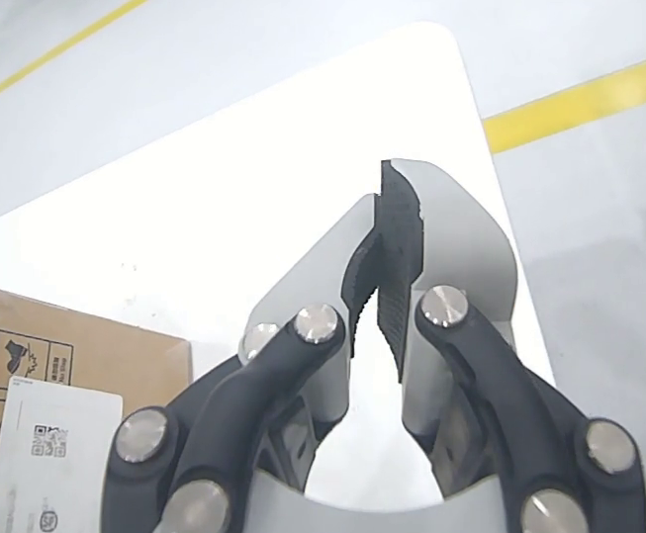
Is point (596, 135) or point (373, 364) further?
point (596, 135)

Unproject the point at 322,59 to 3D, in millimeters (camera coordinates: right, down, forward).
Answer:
(-22, -630, 1405)

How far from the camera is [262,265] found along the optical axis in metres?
0.408

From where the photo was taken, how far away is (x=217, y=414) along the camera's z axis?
76 millimetres

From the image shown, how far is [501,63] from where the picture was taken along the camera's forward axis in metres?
1.071

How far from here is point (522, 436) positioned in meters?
0.068

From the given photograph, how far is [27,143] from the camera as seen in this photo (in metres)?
2.221

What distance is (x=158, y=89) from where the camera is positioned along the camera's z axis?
1.820 meters

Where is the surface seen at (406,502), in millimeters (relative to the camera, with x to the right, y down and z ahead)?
(46, 137, 287)

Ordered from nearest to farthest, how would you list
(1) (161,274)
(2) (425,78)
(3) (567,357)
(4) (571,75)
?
(2) (425,78) → (1) (161,274) → (3) (567,357) → (4) (571,75)

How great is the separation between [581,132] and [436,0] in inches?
24.89

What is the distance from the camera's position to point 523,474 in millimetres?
64

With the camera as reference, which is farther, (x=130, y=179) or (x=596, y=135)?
(x=596, y=135)

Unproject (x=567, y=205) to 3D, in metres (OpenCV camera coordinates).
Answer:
(0.475, -0.114, 0.882)

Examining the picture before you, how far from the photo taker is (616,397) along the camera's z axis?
2.456 ft

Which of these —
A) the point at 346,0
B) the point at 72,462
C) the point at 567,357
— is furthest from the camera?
the point at 346,0

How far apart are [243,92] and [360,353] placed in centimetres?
139.7

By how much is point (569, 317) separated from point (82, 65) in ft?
7.781

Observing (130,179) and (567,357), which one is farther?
(567,357)

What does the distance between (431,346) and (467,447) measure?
17mm

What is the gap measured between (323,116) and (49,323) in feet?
0.861

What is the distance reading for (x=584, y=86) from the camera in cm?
93.7

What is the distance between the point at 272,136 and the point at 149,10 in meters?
2.111
